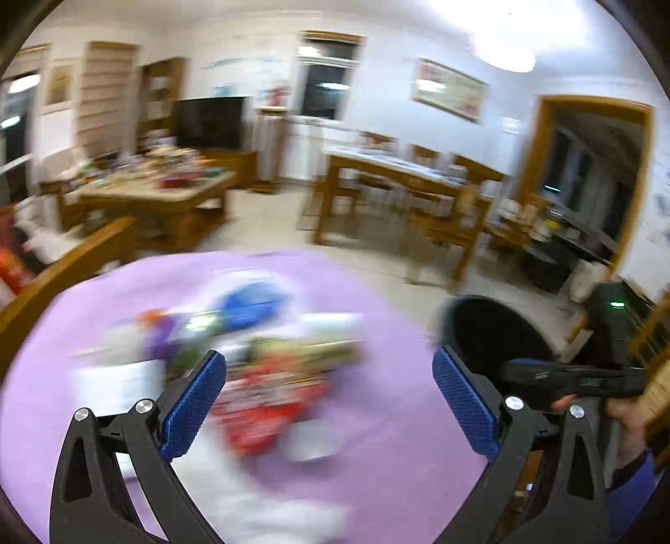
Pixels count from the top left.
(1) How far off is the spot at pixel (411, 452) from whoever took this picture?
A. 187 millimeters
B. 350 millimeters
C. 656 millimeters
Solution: A. 187 millimeters
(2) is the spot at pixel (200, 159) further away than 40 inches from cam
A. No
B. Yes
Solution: B. Yes
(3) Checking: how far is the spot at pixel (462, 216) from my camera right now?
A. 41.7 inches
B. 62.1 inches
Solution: B. 62.1 inches
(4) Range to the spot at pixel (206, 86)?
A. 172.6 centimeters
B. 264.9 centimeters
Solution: B. 264.9 centimeters
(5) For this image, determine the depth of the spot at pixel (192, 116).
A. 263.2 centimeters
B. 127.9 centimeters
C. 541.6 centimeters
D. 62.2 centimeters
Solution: A. 263.2 centimeters
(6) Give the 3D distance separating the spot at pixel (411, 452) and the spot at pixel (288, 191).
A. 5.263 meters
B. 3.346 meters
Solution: B. 3.346 meters
